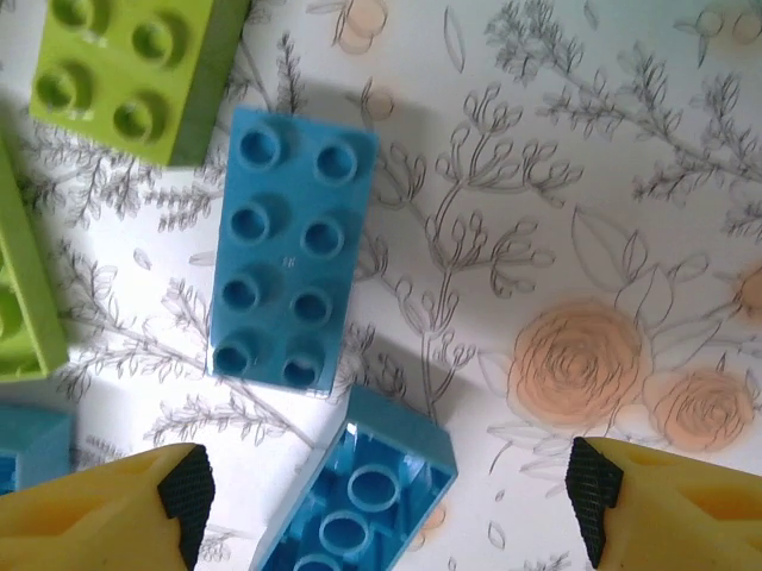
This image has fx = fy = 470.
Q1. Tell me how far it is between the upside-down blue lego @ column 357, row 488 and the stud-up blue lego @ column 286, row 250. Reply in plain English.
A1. Going straight from the upside-down blue lego @ column 357, row 488 to the stud-up blue lego @ column 286, row 250 covers 0.065 meters.

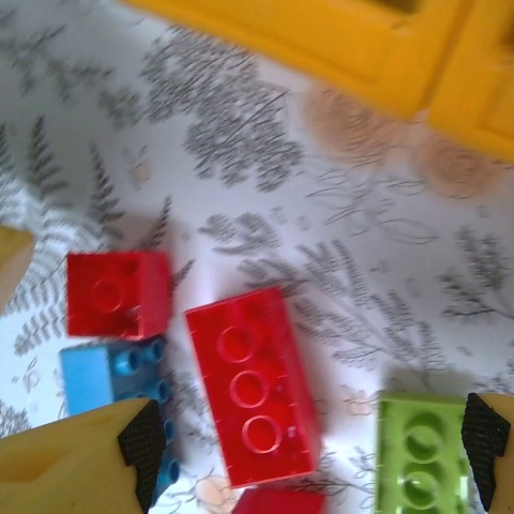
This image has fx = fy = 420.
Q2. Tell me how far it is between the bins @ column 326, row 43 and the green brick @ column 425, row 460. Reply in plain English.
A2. Going straight from the bins @ column 326, row 43 to the green brick @ column 425, row 460 covers 0.139 meters.

